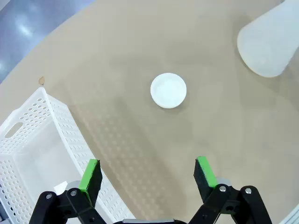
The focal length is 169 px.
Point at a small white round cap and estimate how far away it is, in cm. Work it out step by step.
Pixel: (168, 91)
Edges: (150, 90), (186, 90)
Span in the image = 186 − 150 = 36 px
Actual span ≈ 5.4 cm
Distance from the camera = focal length × actual span / span in the image = 169 × 5.4 / 36 = 25.4 cm
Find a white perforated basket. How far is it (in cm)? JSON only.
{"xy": [28, 140], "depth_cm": 26.7}
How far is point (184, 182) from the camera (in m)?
0.24
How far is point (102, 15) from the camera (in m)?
0.29
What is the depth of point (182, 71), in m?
0.26
